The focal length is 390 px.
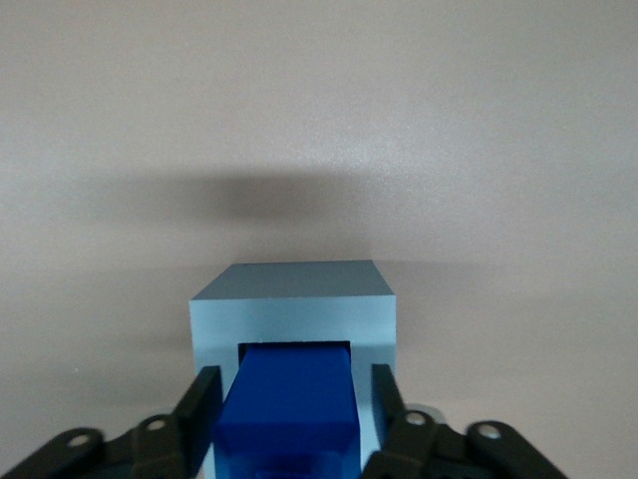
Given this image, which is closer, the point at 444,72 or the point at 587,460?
the point at 444,72

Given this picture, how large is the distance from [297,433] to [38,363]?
0.229 meters

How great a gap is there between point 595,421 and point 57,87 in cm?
41.1

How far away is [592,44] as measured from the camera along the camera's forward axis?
232mm

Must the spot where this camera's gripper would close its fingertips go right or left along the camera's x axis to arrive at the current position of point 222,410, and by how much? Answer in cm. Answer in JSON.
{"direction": "left", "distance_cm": 2.3}

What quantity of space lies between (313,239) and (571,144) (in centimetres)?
17.3

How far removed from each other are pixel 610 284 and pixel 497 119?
0.132 metres

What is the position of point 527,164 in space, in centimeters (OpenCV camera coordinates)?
(12.8, -4.8, 24.0)

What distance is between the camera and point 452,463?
0.093m

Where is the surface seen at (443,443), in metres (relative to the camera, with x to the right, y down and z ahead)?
(0.031, 0.052, 0.098)

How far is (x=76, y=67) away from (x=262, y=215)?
5.63 inches

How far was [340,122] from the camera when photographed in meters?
0.236

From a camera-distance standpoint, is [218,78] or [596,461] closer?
[218,78]

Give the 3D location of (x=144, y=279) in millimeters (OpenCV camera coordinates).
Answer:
(-115, 26, 246)

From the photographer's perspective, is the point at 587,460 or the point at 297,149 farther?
the point at 587,460

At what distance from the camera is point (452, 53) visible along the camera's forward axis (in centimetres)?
23.2

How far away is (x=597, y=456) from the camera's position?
0.263m

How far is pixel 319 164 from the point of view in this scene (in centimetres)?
23.8

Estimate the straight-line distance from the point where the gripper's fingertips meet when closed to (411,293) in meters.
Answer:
0.116

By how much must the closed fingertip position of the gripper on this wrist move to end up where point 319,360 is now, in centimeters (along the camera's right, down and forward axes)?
(0.8, -0.4, 0.3)

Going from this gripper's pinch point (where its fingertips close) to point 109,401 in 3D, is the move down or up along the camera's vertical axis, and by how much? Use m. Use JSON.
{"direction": "down", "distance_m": 0.055}

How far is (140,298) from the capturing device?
0.247 meters

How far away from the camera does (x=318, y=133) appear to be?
236 mm

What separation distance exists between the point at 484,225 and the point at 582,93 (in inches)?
3.94

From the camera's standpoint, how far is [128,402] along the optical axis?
255 millimetres
